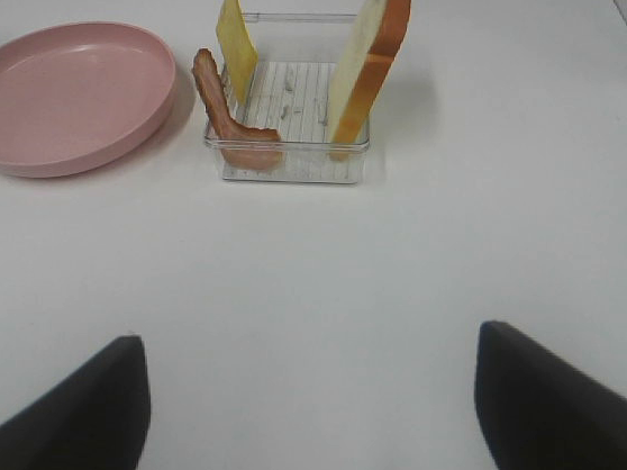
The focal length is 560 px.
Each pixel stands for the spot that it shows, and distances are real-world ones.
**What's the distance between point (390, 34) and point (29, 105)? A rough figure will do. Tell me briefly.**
Somewhere around 14 inches.

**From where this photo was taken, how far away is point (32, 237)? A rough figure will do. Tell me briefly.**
About 17 inches from the camera.

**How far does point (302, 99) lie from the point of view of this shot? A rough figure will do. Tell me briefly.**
Its depth is about 21 inches.

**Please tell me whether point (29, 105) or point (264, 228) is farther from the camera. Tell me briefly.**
Probably point (29, 105).

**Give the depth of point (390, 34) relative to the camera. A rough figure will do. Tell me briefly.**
Around 16 inches.

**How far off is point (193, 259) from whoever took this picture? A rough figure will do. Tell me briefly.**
Roughly 17 inches from the viewpoint.

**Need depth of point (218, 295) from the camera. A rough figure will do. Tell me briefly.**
Roughly 16 inches.

